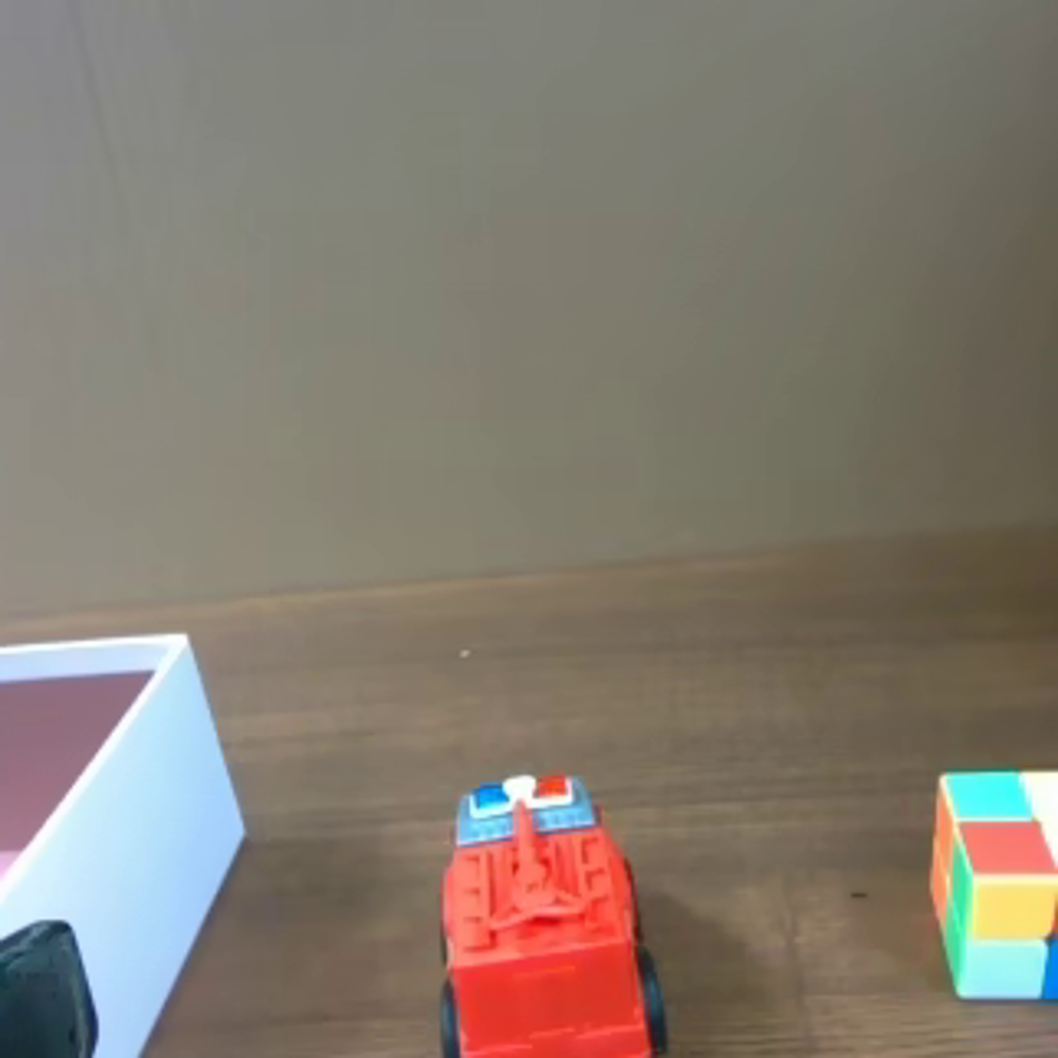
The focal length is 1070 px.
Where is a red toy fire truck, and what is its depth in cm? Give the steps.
Position in the image: (553, 1007)
Opposite edges: (441, 944), (635, 912)
Apparent size = sqrt((635 - 441)**2 + (944 - 912)**2) = 197 px
Real size ~ 5.0 cm
Depth = focal length * real size / apparent size = 1070 * 5.0 / 197 = 27.2 cm
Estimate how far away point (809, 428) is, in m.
0.609
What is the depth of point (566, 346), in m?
0.580
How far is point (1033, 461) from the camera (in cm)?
62.4
